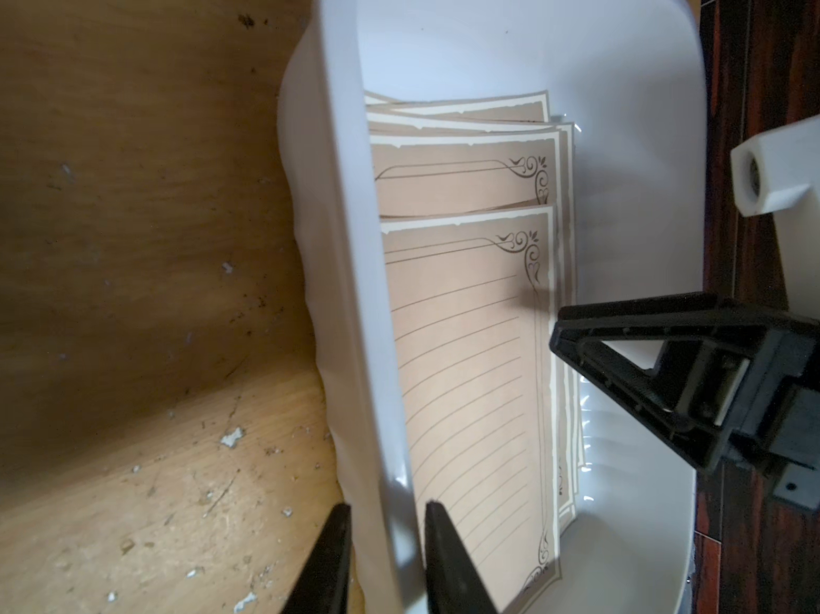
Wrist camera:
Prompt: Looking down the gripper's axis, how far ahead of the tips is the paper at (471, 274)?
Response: about 0.106 m

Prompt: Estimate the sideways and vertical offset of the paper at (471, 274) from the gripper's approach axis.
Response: right: 0.046 m, then up: 0.026 m

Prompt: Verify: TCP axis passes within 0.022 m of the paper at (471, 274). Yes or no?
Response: no

